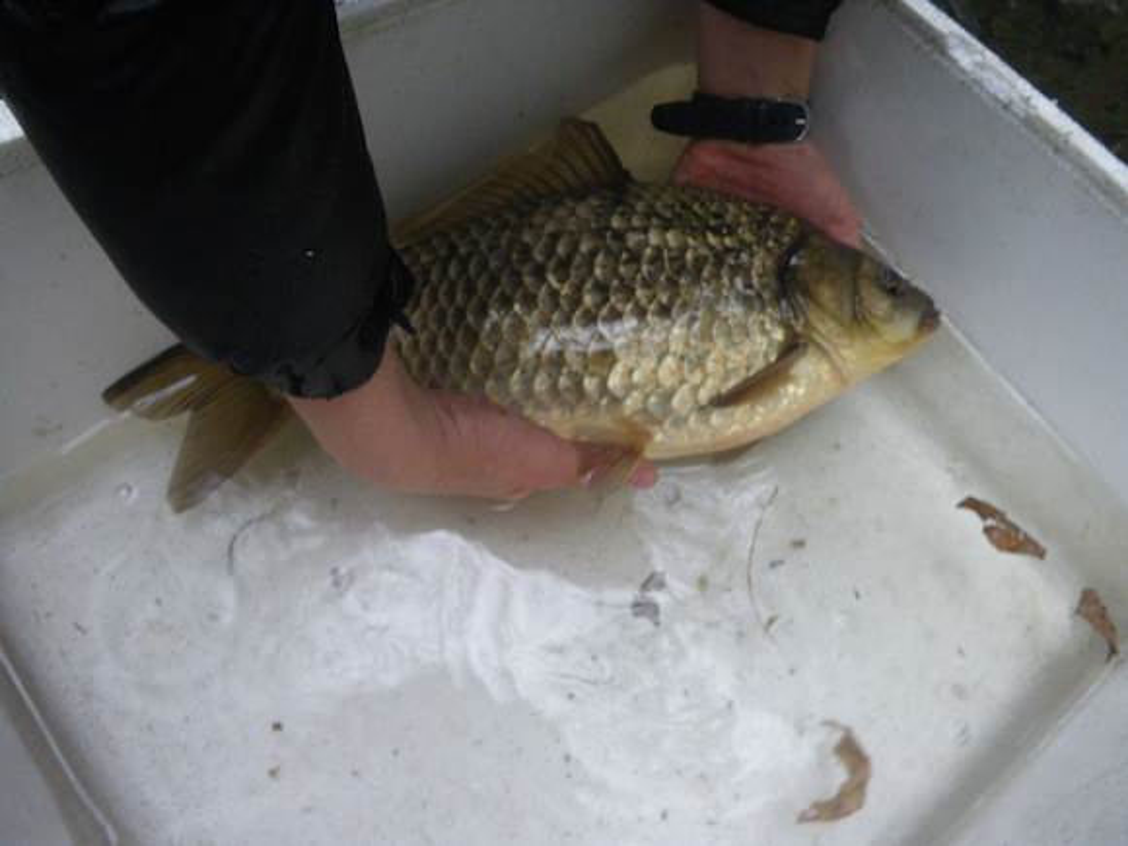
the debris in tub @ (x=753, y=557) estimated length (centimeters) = 7
